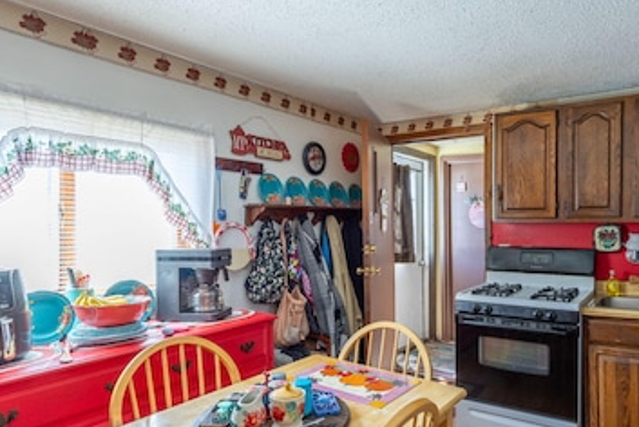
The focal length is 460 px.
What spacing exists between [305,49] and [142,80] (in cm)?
82

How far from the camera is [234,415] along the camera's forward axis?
1281 millimetres

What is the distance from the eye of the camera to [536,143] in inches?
108

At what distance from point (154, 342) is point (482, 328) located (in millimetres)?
1750

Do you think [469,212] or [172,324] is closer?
[172,324]

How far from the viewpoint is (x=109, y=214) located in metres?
2.43

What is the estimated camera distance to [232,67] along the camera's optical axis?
8.92 ft

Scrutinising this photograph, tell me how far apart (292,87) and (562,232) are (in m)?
2.05

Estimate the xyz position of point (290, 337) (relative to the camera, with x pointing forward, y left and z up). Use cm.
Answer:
(294, 15, -79)

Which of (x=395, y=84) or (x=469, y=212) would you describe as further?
(x=469, y=212)

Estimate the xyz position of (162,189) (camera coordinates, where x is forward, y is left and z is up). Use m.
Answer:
(2.53, 0.76, 0.11)

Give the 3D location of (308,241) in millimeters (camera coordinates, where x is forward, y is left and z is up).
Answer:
(3204, 39, -202)

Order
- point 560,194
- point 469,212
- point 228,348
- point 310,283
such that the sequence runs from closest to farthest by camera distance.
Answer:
point 228,348 → point 560,194 → point 310,283 → point 469,212

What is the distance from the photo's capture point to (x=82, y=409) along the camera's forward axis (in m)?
1.79

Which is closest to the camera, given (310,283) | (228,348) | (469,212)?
(228,348)

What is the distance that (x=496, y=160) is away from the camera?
9.59 feet

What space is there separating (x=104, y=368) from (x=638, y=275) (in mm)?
2891

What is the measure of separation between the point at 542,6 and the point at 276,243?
202 centimetres

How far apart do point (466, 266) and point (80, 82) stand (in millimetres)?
3556

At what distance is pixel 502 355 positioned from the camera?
8.23 ft

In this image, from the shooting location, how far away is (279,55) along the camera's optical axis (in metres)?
2.44

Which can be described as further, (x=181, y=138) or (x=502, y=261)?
(x=502, y=261)

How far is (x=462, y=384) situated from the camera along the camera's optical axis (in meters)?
2.68
